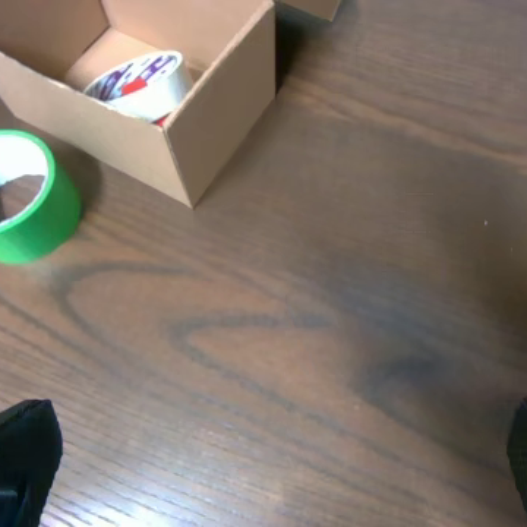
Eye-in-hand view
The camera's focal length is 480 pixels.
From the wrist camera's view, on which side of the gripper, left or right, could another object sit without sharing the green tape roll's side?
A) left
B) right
B) right
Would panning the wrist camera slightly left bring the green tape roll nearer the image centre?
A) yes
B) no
A) yes
